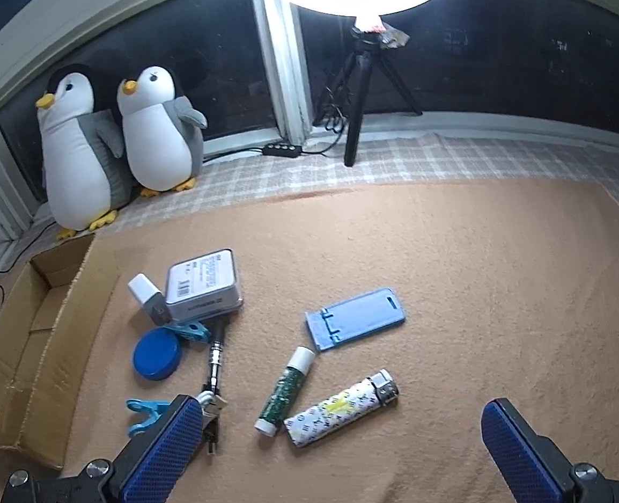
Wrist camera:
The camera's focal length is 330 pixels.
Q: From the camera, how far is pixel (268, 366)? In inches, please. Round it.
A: 10
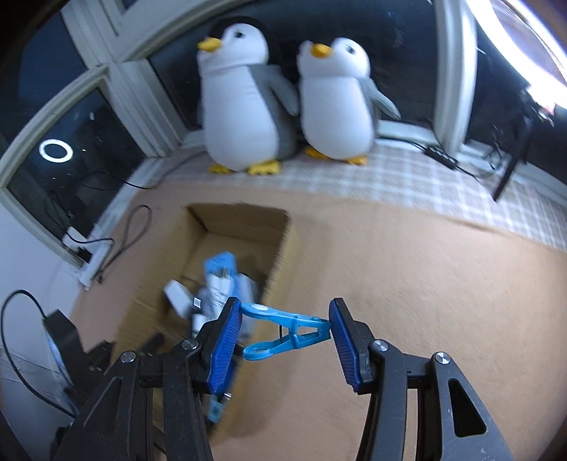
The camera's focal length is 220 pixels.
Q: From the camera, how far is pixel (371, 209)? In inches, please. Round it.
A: 11
